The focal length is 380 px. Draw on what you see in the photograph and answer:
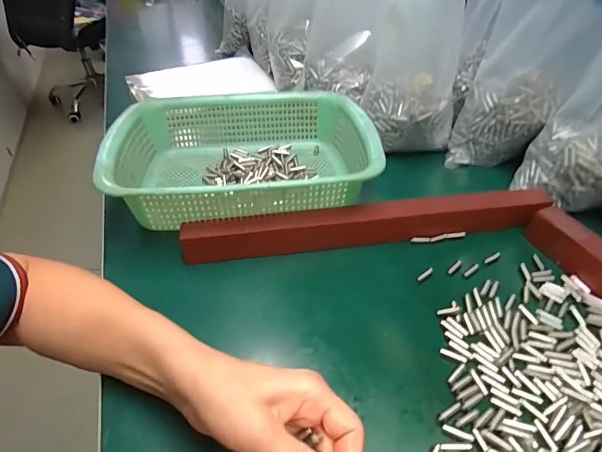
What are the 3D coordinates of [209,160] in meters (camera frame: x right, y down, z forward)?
(-0.126, -0.090, 0.518)

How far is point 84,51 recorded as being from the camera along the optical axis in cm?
208.7

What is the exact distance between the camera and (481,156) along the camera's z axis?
0.521m

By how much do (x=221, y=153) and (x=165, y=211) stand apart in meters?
0.177

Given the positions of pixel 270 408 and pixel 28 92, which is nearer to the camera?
pixel 270 408

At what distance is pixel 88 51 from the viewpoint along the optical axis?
2115 mm

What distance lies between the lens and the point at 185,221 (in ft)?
1.281

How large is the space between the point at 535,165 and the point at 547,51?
12.5 cm

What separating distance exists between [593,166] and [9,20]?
240.6 cm

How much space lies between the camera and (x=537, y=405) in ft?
0.925

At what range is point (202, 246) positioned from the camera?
1.226ft

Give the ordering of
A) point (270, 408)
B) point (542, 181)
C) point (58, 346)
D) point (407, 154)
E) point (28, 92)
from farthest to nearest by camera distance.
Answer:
point (28, 92) → point (407, 154) → point (542, 181) → point (58, 346) → point (270, 408)

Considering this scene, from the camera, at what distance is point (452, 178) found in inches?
21.06

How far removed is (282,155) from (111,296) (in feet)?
1.022

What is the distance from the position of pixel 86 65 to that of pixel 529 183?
2.464m

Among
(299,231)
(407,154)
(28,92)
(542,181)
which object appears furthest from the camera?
(28,92)

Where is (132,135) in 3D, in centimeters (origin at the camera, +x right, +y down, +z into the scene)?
(-20.4, -11.0, 45.6)

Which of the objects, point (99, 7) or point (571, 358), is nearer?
point (571, 358)

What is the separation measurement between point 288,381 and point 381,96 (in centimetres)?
41.1

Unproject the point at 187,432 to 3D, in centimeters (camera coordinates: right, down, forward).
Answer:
(-8.0, 14.5, 26.5)

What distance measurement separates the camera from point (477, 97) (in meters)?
0.502

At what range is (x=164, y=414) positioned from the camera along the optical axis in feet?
0.887

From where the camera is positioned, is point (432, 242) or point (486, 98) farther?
point (486, 98)
